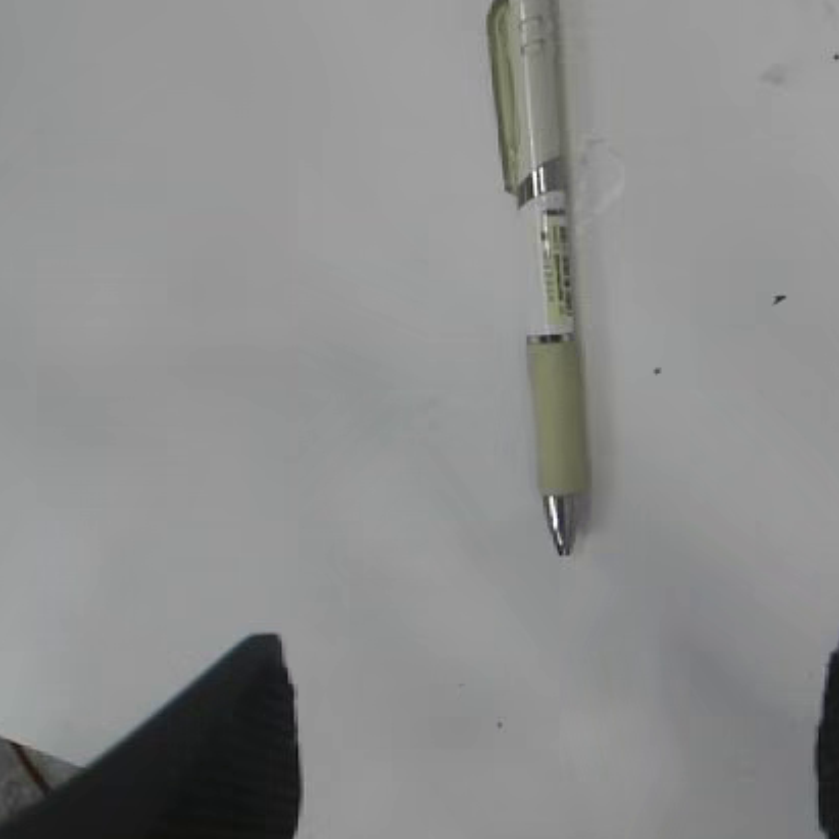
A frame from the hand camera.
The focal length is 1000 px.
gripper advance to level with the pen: 0.13 meters
